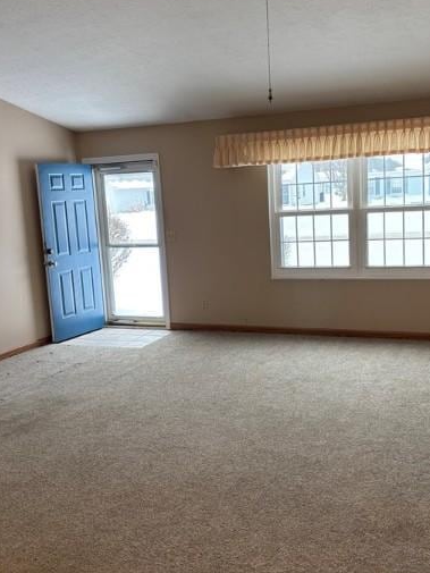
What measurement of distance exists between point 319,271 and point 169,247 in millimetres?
1757

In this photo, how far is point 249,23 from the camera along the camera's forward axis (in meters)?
4.52

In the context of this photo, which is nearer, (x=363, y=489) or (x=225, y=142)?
(x=363, y=489)

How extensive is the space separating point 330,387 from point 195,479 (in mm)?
1744

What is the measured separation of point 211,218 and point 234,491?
13.2 feet

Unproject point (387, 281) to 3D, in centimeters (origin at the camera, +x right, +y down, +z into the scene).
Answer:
(171, -4, 616)

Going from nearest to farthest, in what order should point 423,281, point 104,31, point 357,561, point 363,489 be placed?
point 357,561 → point 363,489 → point 104,31 → point 423,281

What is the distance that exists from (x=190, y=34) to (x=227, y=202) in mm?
2268

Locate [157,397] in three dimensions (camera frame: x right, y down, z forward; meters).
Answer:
(-0.44, 0.86, 4.82)

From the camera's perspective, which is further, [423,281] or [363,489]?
[423,281]

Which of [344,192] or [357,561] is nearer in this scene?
[357,561]

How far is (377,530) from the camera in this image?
2.80 m

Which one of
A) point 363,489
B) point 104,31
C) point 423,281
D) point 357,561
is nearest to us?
point 357,561

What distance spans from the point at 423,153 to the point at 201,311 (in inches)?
115

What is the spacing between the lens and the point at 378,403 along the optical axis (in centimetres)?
439

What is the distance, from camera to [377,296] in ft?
20.4

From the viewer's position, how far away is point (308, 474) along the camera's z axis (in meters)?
3.38

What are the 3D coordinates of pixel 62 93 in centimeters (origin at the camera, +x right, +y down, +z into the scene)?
(-146, -186, 607)

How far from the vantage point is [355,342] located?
615cm

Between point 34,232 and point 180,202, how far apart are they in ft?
5.30

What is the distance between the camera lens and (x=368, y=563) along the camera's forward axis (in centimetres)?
256

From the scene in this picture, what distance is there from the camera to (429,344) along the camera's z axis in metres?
5.89

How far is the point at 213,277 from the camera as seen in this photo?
696 centimetres
